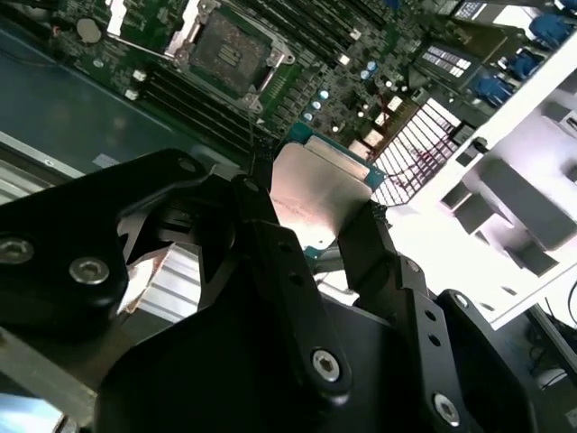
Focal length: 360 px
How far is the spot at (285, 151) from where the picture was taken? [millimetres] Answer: That's 135 millimetres.
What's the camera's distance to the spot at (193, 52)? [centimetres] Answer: Depth: 32.3 centimetres.
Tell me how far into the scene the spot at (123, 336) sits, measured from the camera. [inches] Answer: 2.6 inches, roughly.
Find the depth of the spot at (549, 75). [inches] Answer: Roughly 7.6 inches from the viewpoint.
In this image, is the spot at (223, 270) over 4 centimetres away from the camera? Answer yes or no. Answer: Yes
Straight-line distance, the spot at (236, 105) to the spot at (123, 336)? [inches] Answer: They're about 12.4 inches apart.
